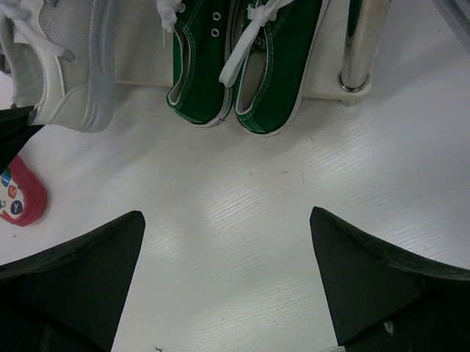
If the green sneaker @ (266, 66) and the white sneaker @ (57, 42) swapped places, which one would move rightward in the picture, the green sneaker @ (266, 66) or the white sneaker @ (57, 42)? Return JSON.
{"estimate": "the white sneaker"}
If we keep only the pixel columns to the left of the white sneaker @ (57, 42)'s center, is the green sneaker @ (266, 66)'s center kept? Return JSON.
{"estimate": "no"}
